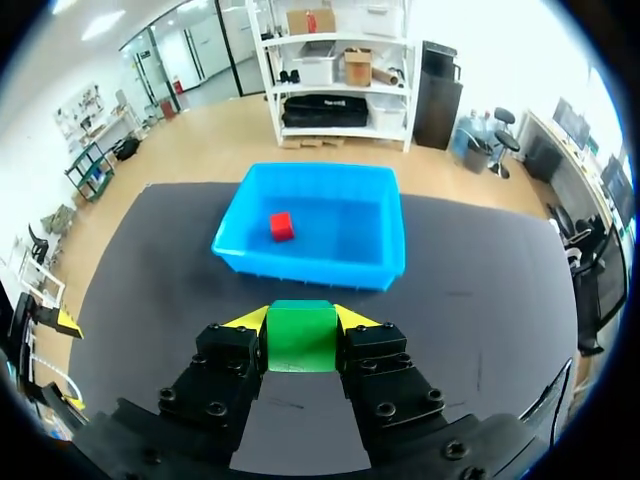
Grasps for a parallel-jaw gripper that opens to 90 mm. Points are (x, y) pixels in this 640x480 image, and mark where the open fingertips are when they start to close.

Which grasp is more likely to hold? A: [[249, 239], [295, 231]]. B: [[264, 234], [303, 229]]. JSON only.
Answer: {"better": "B", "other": "blocked"}

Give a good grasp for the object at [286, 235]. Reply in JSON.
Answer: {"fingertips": [[267, 234], [299, 227]]}

